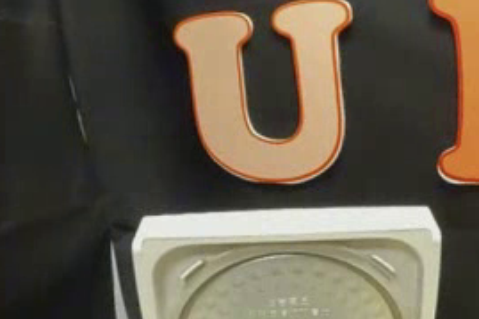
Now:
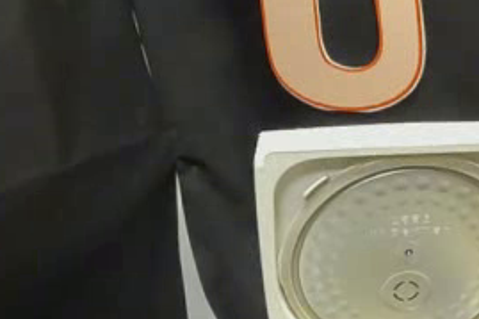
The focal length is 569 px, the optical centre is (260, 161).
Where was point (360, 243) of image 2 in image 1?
out of view
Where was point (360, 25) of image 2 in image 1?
[282, 98]
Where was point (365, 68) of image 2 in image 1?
[288, 140]
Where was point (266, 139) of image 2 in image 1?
[146, 225]
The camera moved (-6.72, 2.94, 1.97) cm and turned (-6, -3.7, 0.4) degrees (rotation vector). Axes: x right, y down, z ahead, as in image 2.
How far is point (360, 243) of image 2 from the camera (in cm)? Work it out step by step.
Match in image 1: out of view, so can't triangulate
Estimated depth ~ 45.9 cm
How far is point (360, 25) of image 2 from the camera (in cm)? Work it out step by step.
Match in image 1: (282, 98)
Lens distortion: too large to triangulate
Estimated depth ~ 88.5 cm
